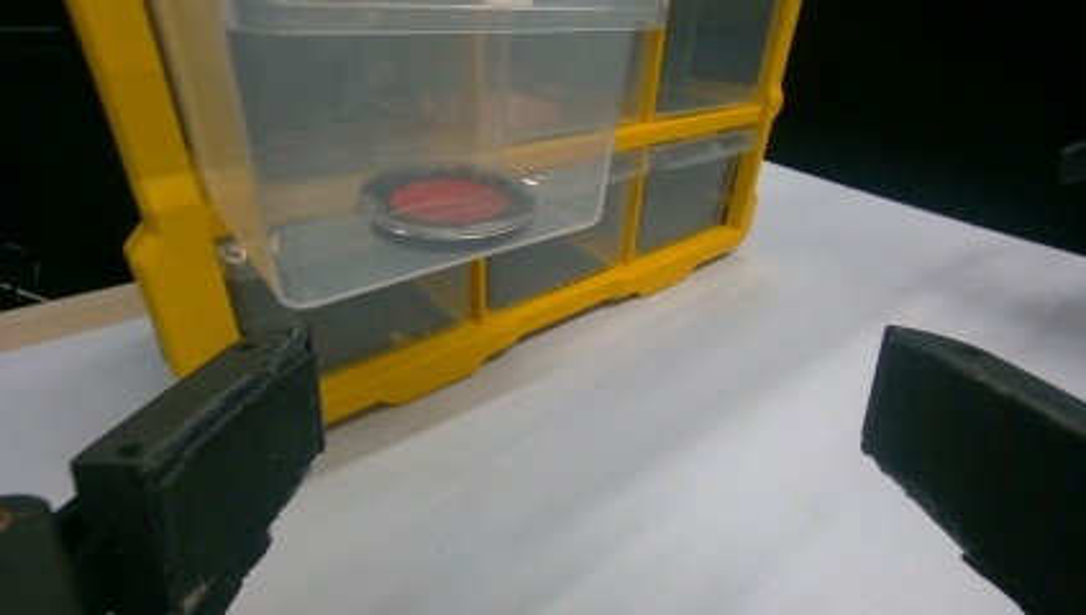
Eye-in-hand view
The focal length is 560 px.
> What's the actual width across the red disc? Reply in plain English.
Looks like 0.013 meters.
